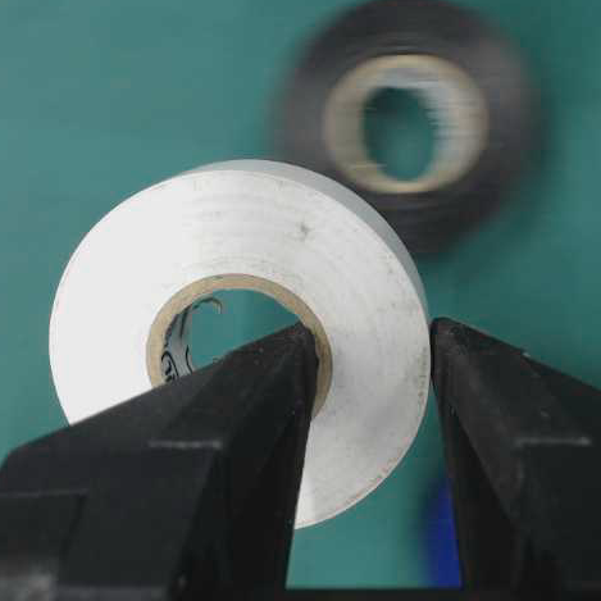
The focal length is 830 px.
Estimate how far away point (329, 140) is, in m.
0.213
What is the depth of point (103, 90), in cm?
22.2
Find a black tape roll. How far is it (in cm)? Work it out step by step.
Pixel: (437, 46)
Endpoints: (314, 38), (509, 180)
Apparent size = √((509 - 314)² + (180 - 38)²) = 241 px
True size ≈ 6.2 cm
Distance from the camera = focal length × true size / apparent size = 830 × 6.2 / 241 = 21.4 cm
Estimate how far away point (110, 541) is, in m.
0.078
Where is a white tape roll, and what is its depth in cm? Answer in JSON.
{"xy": [269, 228], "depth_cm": 13.1}
